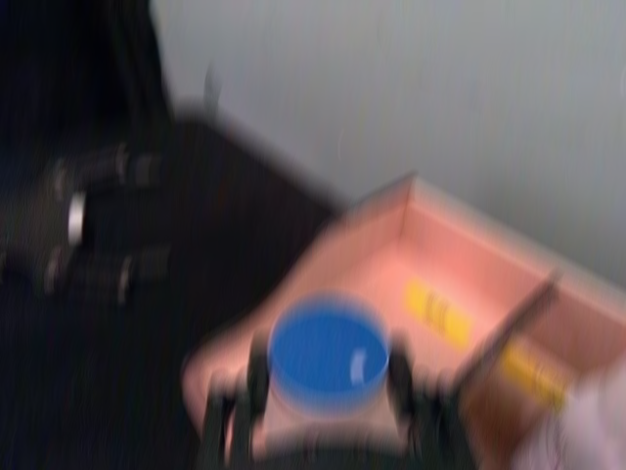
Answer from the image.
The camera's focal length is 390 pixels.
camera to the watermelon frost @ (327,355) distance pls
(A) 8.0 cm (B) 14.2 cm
B
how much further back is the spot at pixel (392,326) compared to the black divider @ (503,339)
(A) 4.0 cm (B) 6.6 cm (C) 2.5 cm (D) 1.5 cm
B
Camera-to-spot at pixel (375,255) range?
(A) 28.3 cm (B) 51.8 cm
A
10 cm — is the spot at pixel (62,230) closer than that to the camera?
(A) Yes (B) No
B
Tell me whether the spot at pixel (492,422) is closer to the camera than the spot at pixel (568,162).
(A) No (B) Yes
B
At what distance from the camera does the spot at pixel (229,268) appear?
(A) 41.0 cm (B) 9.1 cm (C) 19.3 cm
A
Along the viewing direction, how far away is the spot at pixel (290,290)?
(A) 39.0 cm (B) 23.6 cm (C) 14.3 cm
B
